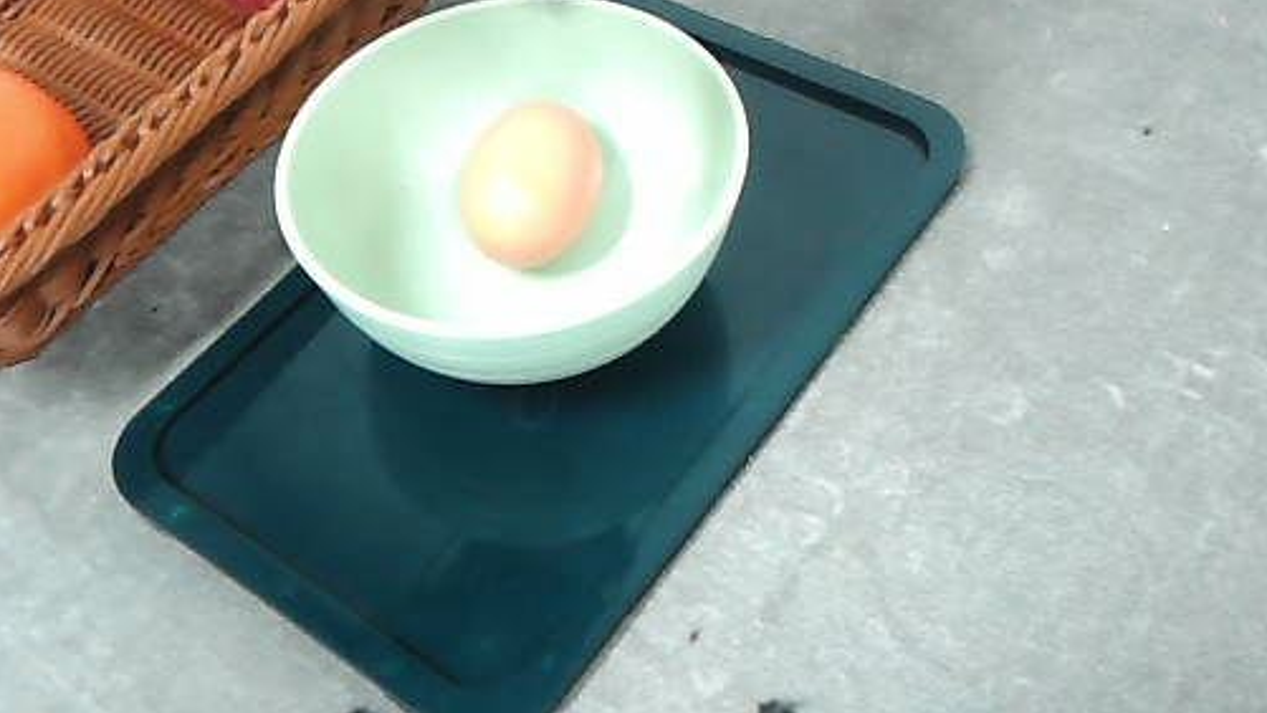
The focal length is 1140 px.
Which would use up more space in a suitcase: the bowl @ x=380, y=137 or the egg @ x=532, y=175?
the bowl
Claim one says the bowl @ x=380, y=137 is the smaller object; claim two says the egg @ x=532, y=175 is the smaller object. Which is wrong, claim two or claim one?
claim one
